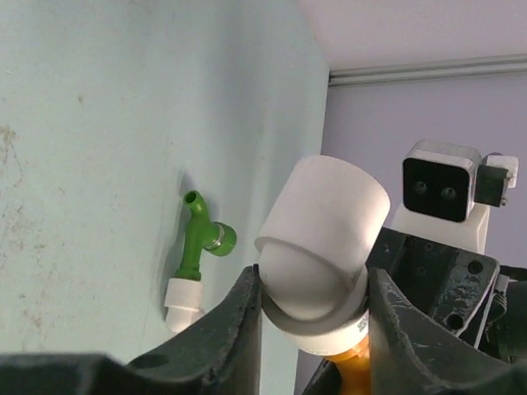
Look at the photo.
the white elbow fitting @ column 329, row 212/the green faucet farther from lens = the green faucet
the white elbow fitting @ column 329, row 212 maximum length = 6.3 cm
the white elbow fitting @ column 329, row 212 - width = 3.5 cm
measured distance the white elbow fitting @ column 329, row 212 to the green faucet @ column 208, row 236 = 37.5 cm
